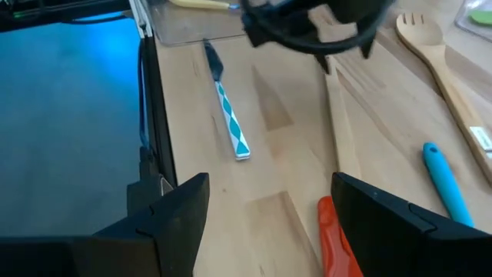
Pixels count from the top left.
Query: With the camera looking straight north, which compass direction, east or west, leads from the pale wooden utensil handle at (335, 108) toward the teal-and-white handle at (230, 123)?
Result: west
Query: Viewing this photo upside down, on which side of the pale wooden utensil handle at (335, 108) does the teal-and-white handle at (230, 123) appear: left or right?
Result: right
